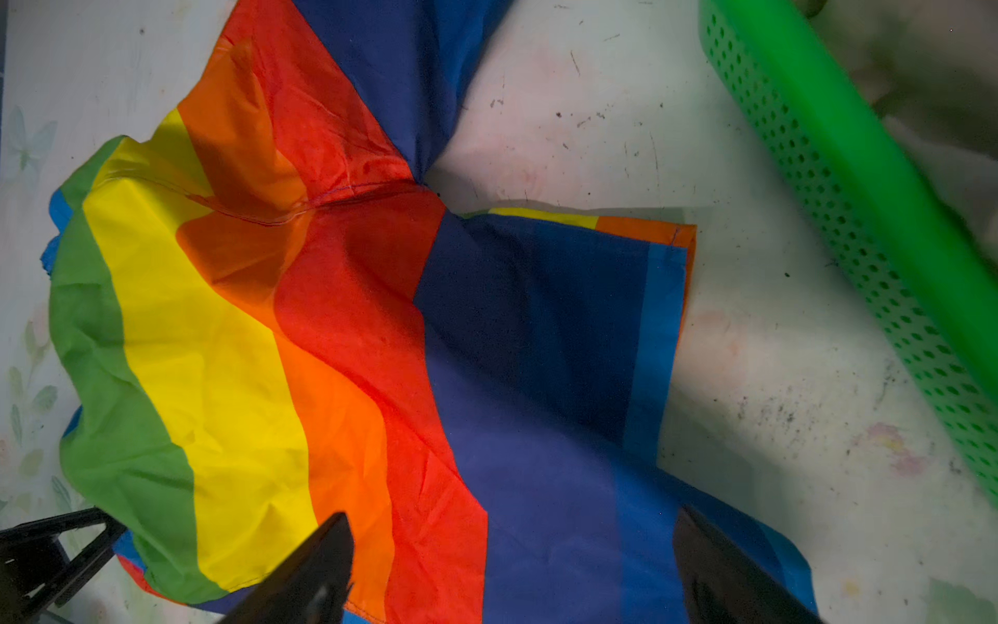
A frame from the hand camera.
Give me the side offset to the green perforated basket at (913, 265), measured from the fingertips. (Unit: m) 0.156 right
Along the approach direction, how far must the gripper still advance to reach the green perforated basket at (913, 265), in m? 0.065
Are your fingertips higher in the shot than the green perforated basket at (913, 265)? no
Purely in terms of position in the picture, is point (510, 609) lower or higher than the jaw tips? lower
